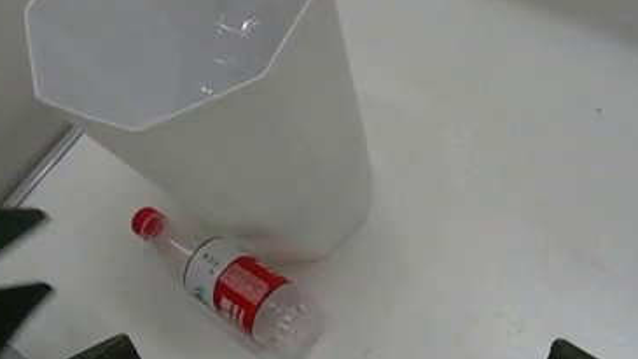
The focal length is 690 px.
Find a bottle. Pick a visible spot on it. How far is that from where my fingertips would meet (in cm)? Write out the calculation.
Where the fingertips would meet: pixel (338, 349), depth: about 14.9 cm
Bottle: pixel (259, 302), depth: about 60.7 cm
Ahead = object depth - fingertip depth = 60.7 - 14.9 = 45.8 cm
Right of the fingertips: about -8.9 cm
Down from the fingertips: about 0.9 cm
Total distance = sqrt(ahead^2 + right^2 + down^2) = sqrt(45.8^2 + (-8.9)^2 + 0.9^2) = 46.7 cm
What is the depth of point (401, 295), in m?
0.649
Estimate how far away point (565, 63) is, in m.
0.705
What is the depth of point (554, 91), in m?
0.696
